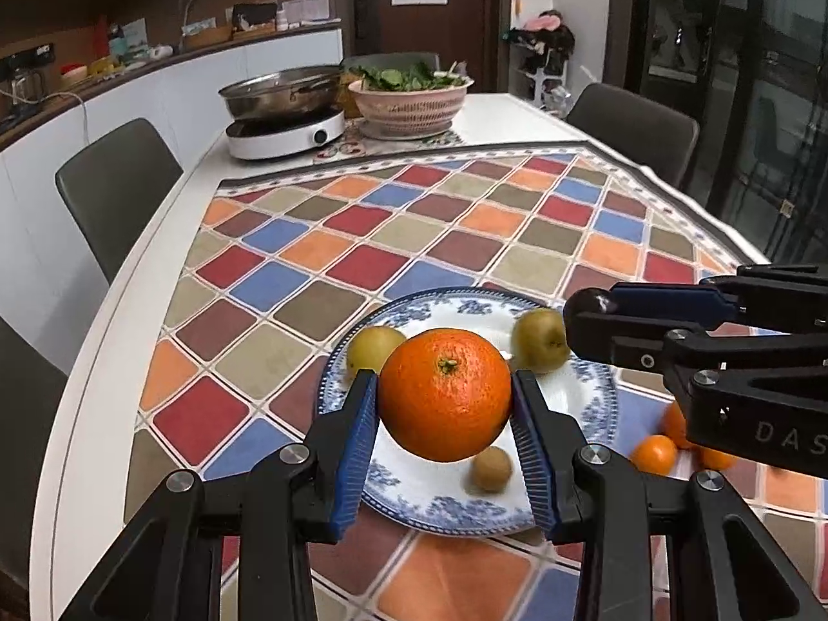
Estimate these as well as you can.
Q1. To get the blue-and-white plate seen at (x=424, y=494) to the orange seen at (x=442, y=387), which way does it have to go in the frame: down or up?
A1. Up.

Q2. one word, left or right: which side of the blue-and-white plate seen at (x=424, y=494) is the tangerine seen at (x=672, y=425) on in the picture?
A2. Right.

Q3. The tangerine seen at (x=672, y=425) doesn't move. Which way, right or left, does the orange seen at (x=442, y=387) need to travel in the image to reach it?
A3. Right.

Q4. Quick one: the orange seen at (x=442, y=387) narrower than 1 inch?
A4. No.

